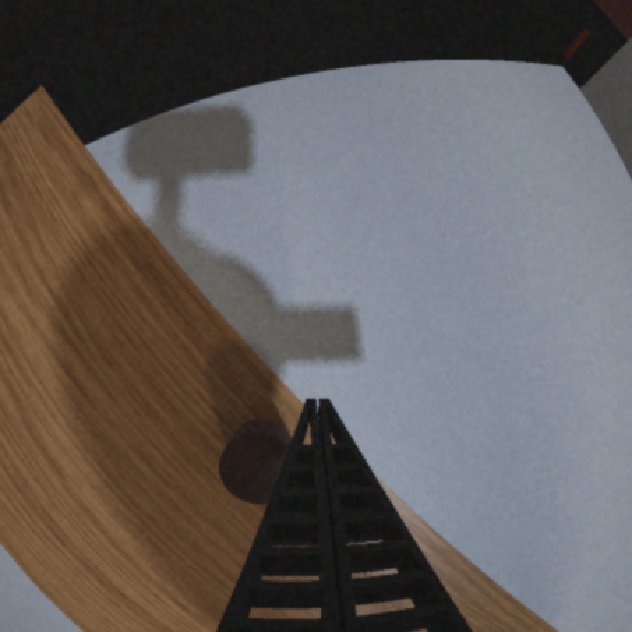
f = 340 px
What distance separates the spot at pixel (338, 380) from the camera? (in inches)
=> Approx. 6.5 inches.
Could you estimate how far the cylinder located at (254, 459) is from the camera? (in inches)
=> Approx. 5.1 inches.
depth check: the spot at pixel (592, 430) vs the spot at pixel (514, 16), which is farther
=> The spot at pixel (514, 16).
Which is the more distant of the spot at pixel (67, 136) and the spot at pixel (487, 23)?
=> The spot at pixel (487, 23).
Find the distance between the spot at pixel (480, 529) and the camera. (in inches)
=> Approx. 6.5 inches.
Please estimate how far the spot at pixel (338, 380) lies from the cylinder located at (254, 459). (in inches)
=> Approx. 2.3 inches.
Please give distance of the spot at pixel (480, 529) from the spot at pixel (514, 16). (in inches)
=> Approx. 106.1 inches.
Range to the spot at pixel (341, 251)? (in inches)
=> Approx. 6.8 inches.
